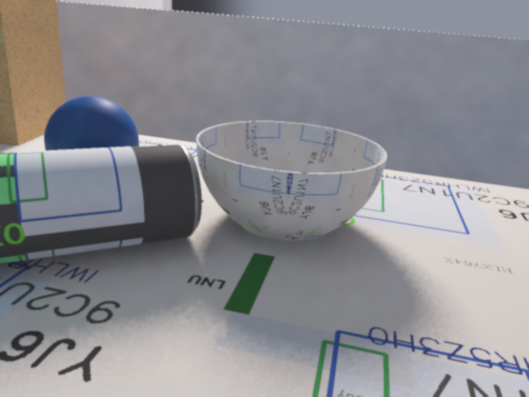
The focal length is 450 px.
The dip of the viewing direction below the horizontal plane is 22 deg.
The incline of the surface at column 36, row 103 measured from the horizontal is 90 deg.
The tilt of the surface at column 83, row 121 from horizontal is 50 deg.
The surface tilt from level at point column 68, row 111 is 38 deg.
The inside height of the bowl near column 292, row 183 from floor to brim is 1.9 inches.
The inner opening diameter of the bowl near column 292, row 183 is 4.4 inches.
